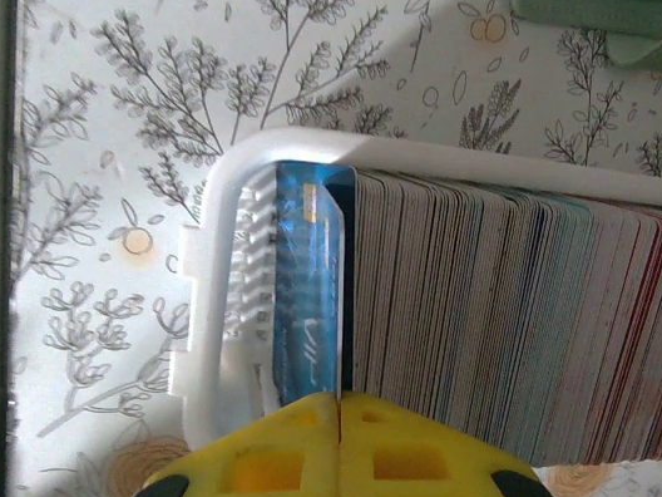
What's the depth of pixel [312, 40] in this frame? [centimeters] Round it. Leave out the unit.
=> 15
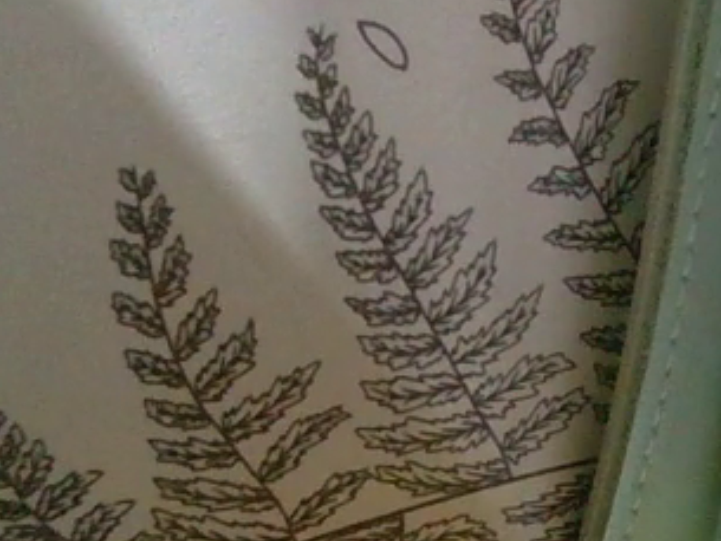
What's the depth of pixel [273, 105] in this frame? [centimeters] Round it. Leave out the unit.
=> 8
